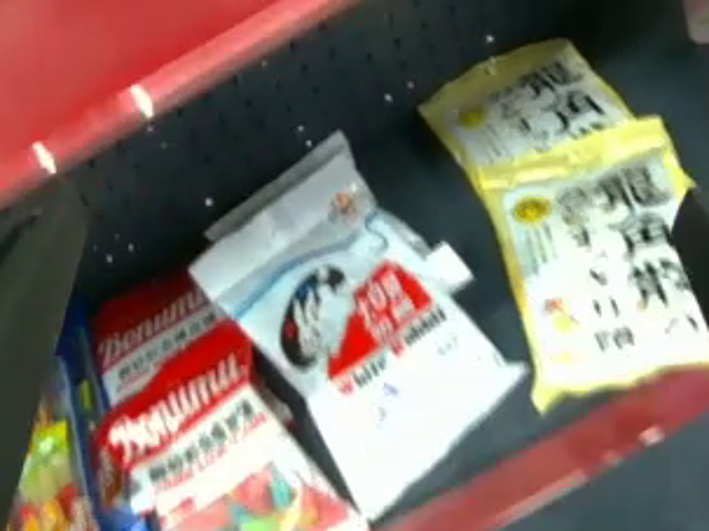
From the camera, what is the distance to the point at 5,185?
6.53 inches

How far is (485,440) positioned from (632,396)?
0.09 m

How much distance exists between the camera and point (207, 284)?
0.55 m

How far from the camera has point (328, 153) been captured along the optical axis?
2.018ft

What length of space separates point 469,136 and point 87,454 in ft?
1.21

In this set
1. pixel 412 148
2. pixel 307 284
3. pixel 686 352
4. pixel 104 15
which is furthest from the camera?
pixel 412 148

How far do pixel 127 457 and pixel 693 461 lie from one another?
58.7cm

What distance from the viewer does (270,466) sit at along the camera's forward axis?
19.54 inches

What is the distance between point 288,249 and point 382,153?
5.26 inches

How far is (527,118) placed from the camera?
0.58 metres

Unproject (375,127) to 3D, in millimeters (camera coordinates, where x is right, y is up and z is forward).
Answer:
(18, 113, 634)

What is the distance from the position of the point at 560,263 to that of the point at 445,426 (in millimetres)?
130

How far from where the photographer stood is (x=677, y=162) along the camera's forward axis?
527mm

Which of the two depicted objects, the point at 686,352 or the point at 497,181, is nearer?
the point at 686,352

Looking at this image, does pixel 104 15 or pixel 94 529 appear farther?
pixel 94 529

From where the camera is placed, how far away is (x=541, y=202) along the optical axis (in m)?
0.54

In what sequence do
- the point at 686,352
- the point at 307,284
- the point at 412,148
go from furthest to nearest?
the point at 412,148
the point at 307,284
the point at 686,352

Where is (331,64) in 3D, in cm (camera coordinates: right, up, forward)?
(-1.7, 15.2, 58.1)

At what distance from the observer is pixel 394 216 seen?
59.6 centimetres

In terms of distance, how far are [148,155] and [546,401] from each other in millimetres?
330

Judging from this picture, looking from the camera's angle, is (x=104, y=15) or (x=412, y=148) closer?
(x=104, y=15)

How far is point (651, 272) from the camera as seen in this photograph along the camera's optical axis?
0.49 m

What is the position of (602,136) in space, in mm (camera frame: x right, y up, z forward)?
(178, 92, 557)
